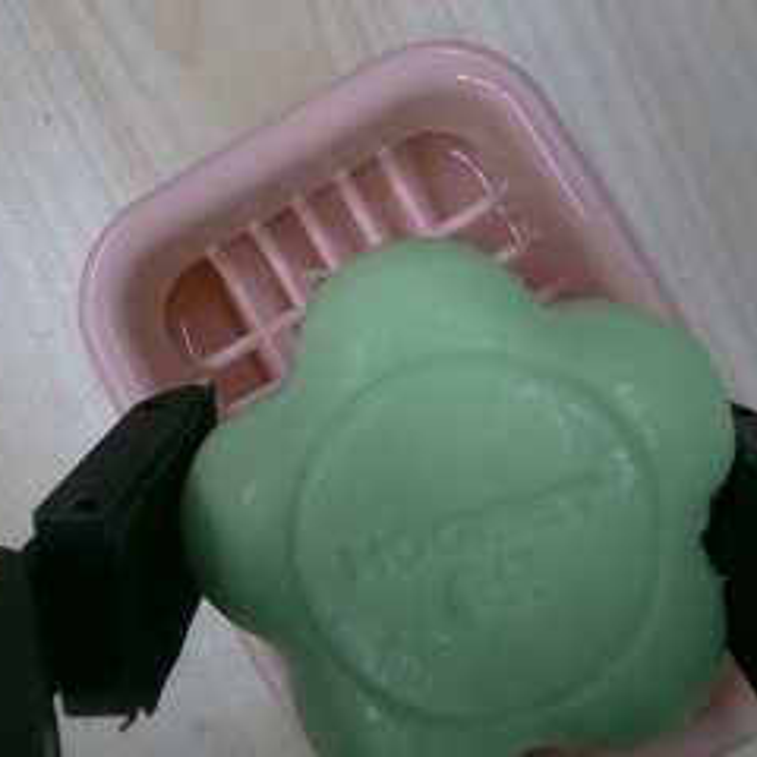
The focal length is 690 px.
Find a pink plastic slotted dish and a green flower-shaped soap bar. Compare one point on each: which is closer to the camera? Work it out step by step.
Pink plastic slotted dish: at (427, 149), depth ≈ 12.1 cm
Green flower-shaped soap bar: at (446, 506), depth ≈ 6.9 cm
Compare the depths: 6.9 < 12.1
Closer: green flower-shaped soap bar
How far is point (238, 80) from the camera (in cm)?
14.4
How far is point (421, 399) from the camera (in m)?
0.07
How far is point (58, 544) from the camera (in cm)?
6.6
